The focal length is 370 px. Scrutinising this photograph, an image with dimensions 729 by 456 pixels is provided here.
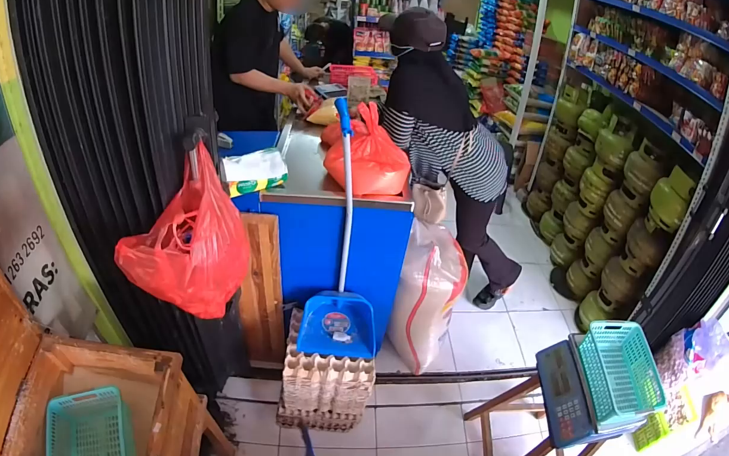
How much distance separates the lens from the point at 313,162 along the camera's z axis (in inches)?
48.80

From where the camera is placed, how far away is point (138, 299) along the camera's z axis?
3.233ft

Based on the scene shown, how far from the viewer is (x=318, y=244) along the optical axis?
1.200m

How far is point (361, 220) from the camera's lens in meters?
1.115

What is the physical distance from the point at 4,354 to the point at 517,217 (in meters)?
2.933

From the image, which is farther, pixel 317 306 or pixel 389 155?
pixel 317 306

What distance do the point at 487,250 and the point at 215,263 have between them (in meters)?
1.340

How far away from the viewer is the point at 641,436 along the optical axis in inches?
46.29

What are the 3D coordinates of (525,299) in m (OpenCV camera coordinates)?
(0.947, 0.396, 1.964)

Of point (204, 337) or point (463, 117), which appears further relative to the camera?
point (463, 117)

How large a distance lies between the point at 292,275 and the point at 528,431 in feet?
4.019

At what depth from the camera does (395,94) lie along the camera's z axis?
48.72 inches

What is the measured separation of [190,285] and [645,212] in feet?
6.536

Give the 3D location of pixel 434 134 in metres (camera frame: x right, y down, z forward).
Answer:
(0.255, -0.338, 1.289)

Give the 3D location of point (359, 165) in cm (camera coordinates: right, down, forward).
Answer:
(-1.3, -18.7, 109.4)

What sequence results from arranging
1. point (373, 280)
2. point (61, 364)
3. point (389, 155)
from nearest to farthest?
point (61, 364), point (389, 155), point (373, 280)

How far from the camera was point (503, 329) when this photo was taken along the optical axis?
179.1 cm

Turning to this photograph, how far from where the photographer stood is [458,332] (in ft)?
5.887

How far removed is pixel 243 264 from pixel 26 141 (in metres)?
0.681

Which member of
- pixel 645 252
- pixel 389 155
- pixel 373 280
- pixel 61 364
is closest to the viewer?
pixel 61 364

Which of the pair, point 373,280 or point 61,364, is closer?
point 61,364

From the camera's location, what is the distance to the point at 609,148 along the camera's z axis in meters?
1.633

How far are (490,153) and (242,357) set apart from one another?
134.0cm
